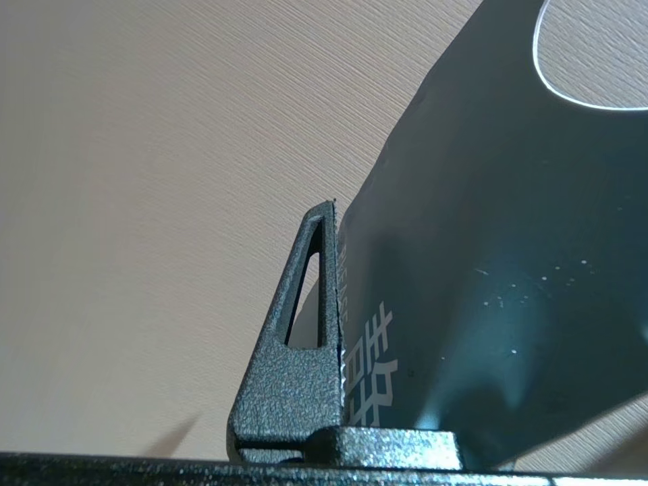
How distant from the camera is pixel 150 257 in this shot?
212 mm

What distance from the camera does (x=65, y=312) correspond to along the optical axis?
24.4 cm

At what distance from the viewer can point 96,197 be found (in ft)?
0.717

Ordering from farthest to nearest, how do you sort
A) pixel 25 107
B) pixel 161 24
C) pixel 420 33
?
pixel 25 107
pixel 161 24
pixel 420 33

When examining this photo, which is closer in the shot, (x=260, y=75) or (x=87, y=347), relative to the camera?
(x=260, y=75)

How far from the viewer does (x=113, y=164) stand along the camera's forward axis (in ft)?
0.691

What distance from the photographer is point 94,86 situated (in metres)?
0.206

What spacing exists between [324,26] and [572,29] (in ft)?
0.262

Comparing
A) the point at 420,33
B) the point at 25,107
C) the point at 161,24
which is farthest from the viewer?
the point at 25,107

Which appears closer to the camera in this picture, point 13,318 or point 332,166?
point 332,166

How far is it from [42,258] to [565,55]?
267 mm

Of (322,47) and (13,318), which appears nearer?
(322,47)

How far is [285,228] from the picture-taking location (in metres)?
0.181

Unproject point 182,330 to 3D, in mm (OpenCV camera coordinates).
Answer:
(-69, 43, 213)

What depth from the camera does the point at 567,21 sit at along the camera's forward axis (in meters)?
0.135

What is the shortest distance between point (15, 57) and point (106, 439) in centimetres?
21.6

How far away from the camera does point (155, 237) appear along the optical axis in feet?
0.684

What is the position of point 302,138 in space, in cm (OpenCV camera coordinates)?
(-0.9, -4.1, 17.1)

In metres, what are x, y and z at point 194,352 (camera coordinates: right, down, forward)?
(-0.063, 0.053, 0.212)

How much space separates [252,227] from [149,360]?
0.325 feet

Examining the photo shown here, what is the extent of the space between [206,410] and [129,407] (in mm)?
54

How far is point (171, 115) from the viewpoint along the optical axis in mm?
192

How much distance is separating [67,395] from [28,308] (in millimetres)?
58
